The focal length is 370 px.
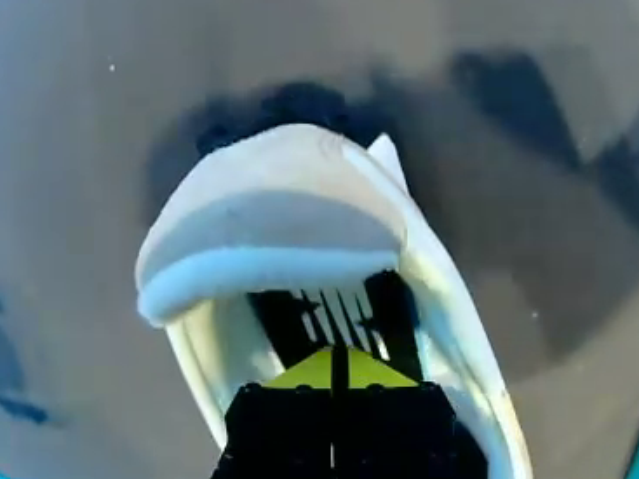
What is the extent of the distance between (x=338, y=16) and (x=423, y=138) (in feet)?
0.232

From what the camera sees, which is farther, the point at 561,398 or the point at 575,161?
the point at 561,398

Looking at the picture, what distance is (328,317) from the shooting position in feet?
0.433

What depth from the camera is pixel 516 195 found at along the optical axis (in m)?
0.163

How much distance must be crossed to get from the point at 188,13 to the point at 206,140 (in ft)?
0.223

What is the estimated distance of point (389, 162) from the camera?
156 millimetres

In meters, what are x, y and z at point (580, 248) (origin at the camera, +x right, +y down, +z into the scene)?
(0.144, 0.008, 0.167)

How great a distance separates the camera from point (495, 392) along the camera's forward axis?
9.5cm

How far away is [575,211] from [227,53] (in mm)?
197

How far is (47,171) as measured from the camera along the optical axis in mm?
174

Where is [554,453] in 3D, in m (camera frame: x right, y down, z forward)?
(0.172, 0.168, 0.202)

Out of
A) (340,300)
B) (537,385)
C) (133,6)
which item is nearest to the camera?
(340,300)

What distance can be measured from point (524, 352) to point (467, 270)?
2.68 inches

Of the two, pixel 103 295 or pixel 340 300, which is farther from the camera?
pixel 103 295

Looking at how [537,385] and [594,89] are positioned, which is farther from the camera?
[537,385]

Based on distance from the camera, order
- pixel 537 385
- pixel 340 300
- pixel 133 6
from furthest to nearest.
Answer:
pixel 537 385, pixel 133 6, pixel 340 300

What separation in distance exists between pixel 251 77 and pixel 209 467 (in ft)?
0.807

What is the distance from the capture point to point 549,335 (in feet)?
0.587

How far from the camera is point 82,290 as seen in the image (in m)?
0.188

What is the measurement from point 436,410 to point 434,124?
0.127 metres

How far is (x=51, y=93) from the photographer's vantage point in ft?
0.536

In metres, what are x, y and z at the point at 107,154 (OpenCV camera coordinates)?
(-0.114, -0.043, 0.169)

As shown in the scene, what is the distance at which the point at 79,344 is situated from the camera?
0.198 meters
